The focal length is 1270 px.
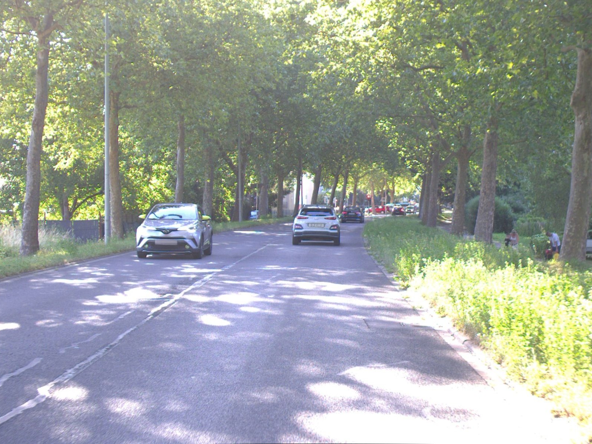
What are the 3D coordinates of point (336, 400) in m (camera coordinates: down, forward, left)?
(1.39, 9.95, -0.32)

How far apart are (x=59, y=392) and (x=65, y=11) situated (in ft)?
82.2

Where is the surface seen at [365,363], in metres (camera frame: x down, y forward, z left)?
(1.36, 12.31, -0.67)

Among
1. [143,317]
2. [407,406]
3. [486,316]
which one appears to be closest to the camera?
[407,406]

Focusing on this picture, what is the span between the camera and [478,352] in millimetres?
13580

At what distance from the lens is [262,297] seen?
20480 millimetres

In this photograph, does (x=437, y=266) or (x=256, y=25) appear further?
(x=256, y=25)

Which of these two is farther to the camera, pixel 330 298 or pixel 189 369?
pixel 330 298

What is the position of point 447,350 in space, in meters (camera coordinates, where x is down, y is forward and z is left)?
(1.37, 13.51, -1.61)

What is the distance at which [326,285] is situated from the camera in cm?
2365

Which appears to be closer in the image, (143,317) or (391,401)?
(391,401)

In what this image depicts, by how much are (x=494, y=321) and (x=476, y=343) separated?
1.06 feet

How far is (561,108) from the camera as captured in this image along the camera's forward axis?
37.6 m

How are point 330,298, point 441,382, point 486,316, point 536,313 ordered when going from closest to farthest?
point 441,382, point 536,313, point 486,316, point 330,298

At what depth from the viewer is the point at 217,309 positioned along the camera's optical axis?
18.1m

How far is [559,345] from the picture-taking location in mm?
10330

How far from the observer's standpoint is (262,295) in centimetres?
2081

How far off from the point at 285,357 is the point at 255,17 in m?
33.7

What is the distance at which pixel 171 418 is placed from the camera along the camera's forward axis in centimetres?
900

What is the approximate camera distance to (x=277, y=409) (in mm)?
9590

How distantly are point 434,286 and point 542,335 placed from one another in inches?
387

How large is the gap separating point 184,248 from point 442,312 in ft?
58.5

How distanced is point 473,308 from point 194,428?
7029mm
